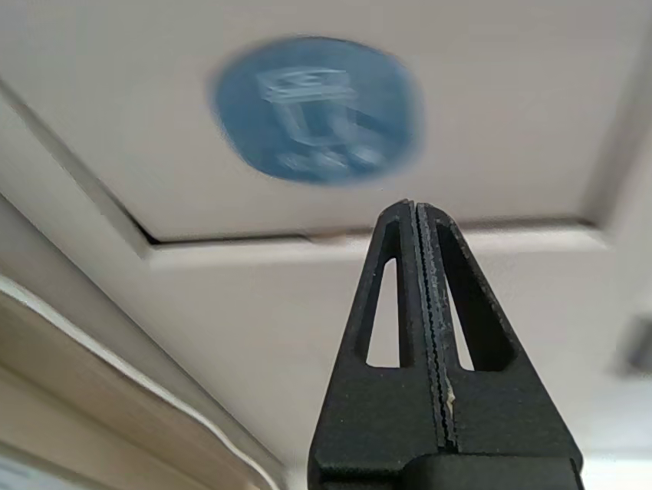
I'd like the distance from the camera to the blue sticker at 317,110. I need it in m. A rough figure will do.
Around 0.25 metres.

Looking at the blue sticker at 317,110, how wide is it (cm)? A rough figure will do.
Around 10 centimetres.

